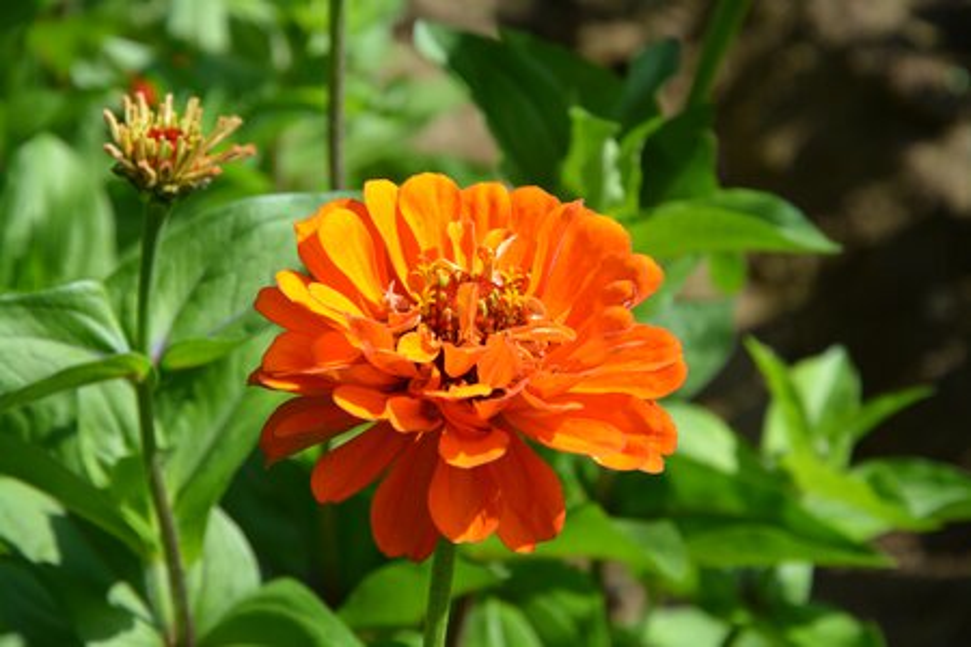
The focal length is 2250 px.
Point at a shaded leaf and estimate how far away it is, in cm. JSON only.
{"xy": [726, 225], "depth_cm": 49.2}
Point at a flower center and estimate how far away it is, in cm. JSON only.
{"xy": [471, 300], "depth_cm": 38.6}
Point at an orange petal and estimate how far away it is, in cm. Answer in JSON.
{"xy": [568, 430], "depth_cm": 36.7}
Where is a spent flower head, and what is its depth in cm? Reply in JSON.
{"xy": [169, 147], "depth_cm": 39.4}
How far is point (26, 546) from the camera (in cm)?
48.0
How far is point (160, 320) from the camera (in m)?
0.457
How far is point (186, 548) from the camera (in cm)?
46.7
